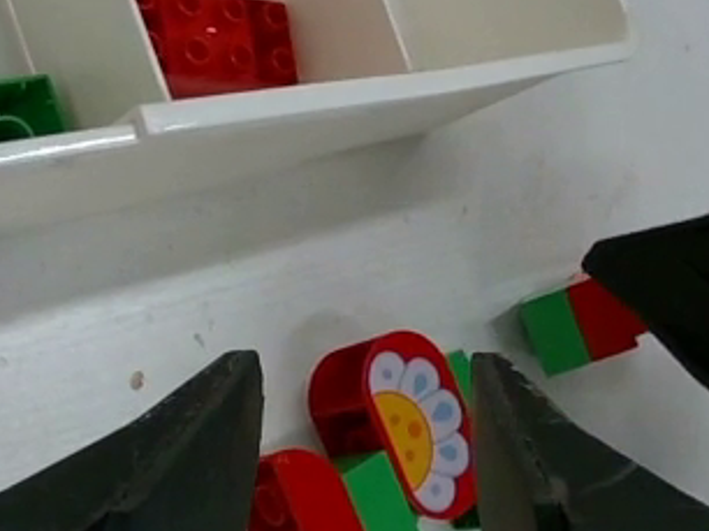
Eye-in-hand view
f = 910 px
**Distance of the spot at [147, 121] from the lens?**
roughly 18.8 cm

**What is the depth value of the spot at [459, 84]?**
roughly 24.9 cm

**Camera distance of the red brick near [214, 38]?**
roughly 28.9 cm

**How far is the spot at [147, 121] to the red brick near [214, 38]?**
roughly 11.0 cm

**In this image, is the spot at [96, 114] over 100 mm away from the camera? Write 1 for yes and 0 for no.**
1

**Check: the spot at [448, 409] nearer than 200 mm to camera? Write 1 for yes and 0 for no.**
0

